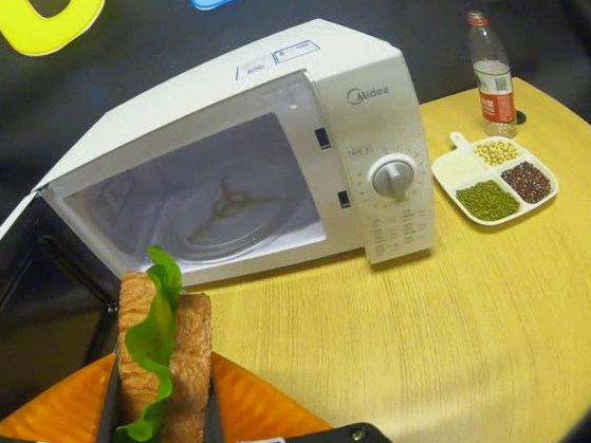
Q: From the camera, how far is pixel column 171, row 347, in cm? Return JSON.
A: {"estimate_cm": 11.6}
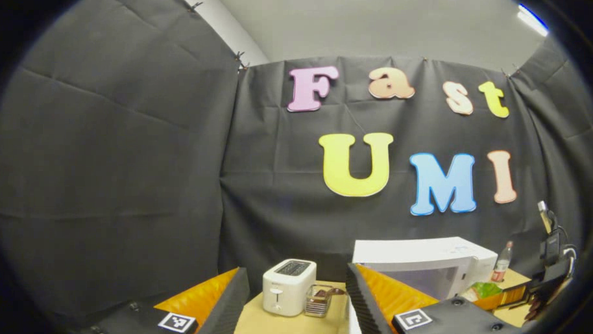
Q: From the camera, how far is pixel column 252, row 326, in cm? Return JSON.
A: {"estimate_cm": 44.1}
